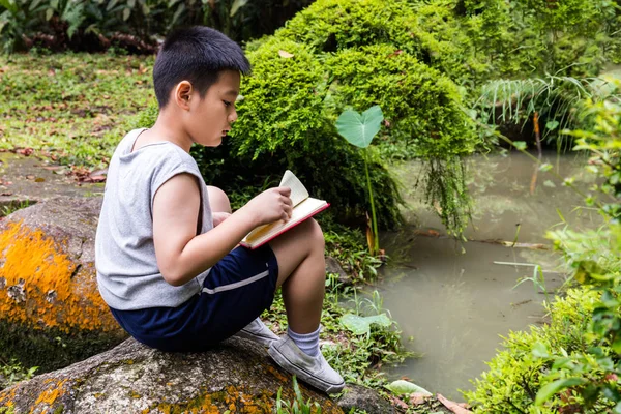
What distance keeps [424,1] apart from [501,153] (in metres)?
2.17

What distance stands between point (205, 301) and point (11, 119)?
527 centimetres

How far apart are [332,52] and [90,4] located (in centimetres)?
715

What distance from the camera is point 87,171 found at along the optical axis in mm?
4918

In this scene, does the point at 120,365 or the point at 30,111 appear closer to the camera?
the point at 120,365

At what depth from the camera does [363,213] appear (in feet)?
15.1

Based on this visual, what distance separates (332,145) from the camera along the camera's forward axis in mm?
4348

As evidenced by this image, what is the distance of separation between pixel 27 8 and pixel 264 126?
7.82 meters

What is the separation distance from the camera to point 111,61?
9.27 meters

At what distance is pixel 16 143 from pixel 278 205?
14.0ft

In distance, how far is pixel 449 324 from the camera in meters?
3.34

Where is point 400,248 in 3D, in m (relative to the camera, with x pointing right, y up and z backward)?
(0.60, -0.28, -4.32)

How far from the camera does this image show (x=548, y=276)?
3840 millimetres

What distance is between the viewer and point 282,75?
397 centimetres

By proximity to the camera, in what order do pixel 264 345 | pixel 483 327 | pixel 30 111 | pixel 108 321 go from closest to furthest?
pixel 264 345
pixel 108 321
pixel 483 327
pixel 30 111

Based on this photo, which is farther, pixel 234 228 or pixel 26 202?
pixel 26 202

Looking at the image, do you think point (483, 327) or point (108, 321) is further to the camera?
point (483, 327)

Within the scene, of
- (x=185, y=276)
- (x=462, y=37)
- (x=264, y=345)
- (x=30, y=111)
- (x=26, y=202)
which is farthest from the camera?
(x=30, y=111)

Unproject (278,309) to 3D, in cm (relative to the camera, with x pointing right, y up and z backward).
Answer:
(-16, -51, -323)

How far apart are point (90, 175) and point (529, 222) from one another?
3265 mm

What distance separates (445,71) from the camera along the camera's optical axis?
13.8ft

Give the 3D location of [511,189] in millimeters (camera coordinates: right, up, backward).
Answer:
(1744, 148, -5625)

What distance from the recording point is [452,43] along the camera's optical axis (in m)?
4.46
